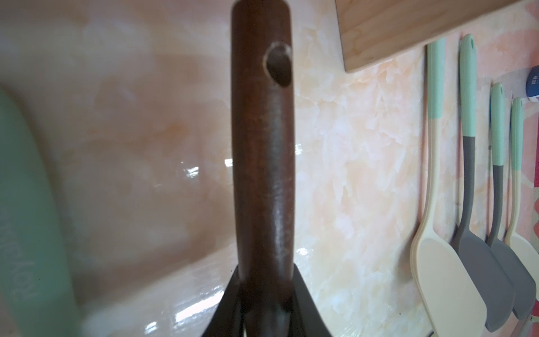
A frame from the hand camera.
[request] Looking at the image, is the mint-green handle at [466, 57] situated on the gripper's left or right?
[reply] Right
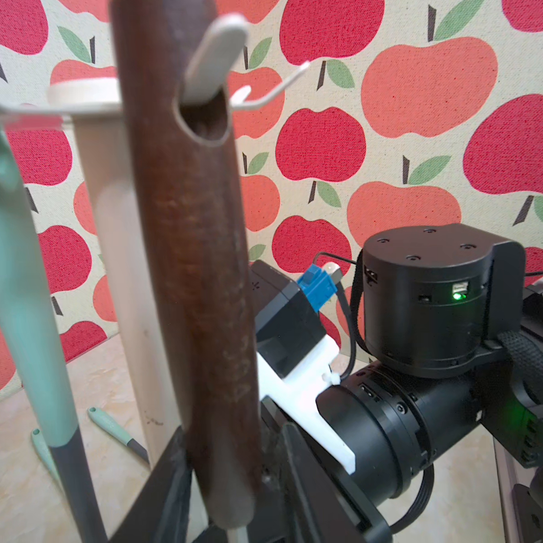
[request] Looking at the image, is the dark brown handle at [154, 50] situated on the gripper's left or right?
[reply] Left
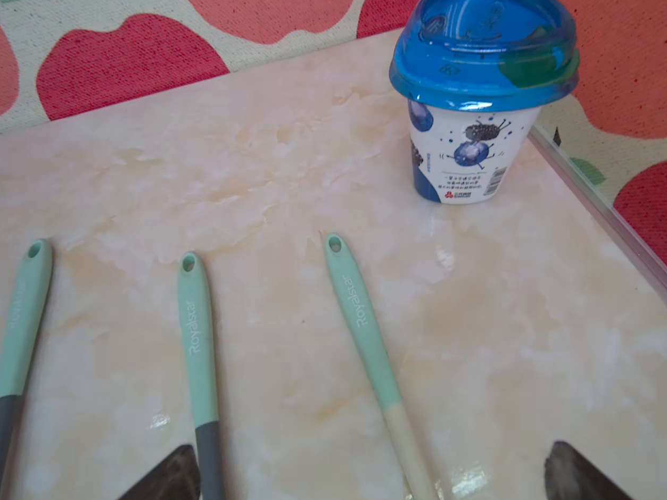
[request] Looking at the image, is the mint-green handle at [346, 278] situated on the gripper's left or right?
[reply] Left
